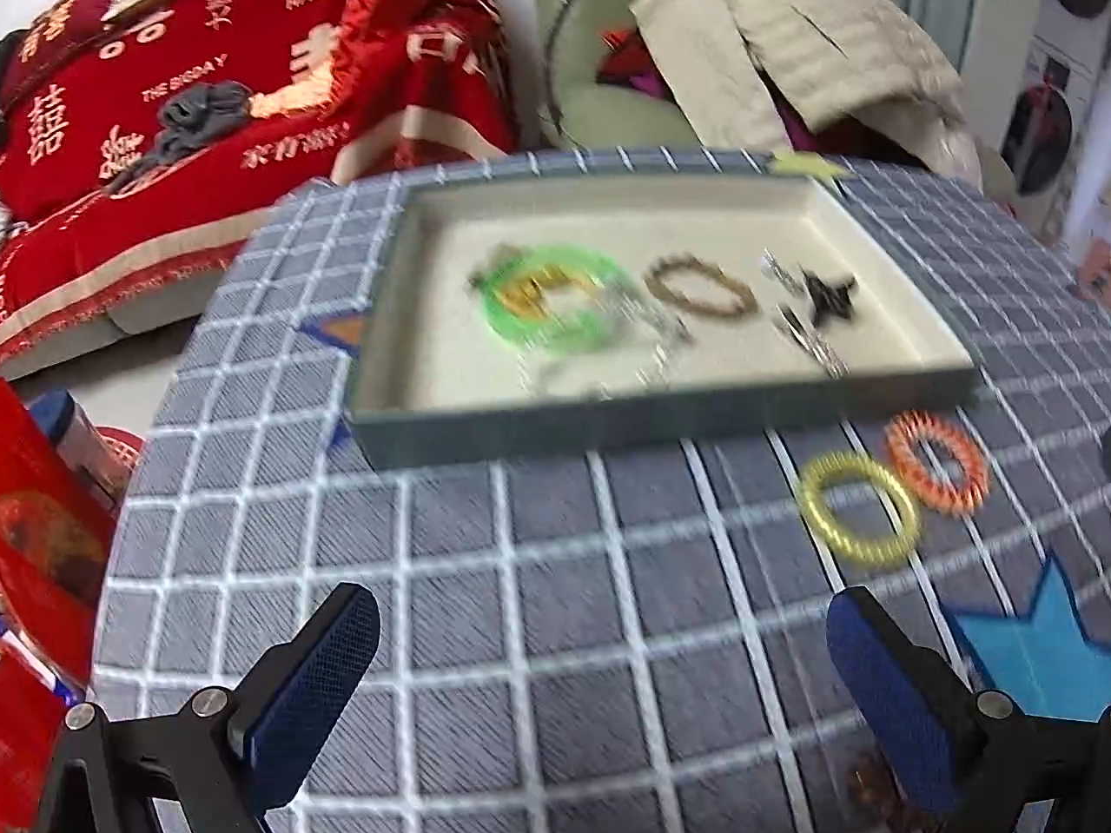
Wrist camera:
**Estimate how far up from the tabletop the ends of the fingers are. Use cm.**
5.3

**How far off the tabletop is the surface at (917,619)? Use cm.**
0.0

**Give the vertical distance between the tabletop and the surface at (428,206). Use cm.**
1.8

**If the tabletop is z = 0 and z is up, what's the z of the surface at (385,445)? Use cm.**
1.8

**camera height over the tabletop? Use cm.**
17.6

